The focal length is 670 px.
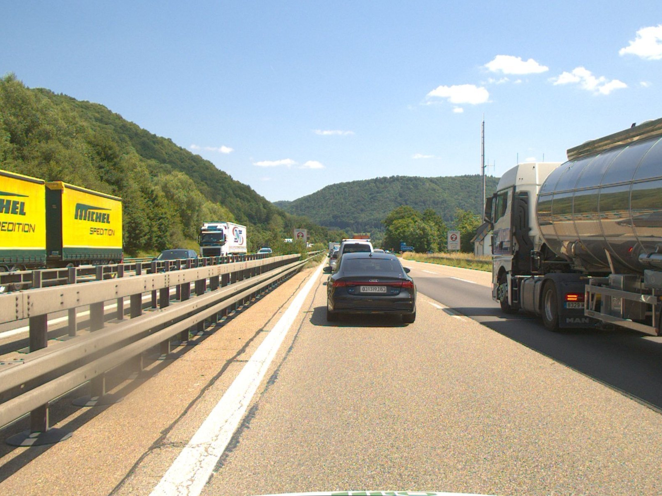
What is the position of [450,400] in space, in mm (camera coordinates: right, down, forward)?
(1224, 1485, 6798)

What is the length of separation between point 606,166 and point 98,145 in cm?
7089

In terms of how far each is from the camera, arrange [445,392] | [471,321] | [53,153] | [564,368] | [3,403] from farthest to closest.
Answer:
[53,153] > [471,321] > [564,368] > [445,392] > [3,403]

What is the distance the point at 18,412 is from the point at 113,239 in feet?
101

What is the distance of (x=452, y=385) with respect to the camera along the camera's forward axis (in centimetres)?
752

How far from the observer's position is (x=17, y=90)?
62.4 m

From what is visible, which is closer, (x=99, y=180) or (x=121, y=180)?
(x=99, y=180)

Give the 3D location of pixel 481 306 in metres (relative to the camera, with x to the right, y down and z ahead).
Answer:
(4.13, 1.52, 18.25)

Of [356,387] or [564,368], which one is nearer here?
[356,387]

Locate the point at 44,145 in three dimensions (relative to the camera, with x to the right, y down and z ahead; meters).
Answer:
(-26.19, -8.93, 61.67)

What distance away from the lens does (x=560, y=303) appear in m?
12.7

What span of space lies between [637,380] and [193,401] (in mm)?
5217

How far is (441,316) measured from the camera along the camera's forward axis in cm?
1534

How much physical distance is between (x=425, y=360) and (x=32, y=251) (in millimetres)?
19214

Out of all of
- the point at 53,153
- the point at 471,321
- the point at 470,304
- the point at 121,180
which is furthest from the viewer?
the point at 121,180

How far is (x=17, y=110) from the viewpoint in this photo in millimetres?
63347

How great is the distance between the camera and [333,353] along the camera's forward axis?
971cm

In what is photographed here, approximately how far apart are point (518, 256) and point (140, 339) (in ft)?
35.4

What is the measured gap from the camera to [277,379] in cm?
777

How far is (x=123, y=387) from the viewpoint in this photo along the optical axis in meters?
7.47

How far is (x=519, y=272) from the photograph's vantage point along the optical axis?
15.6 m

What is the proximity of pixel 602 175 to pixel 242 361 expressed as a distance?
666 cm

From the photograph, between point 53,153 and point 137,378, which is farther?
point 53,153
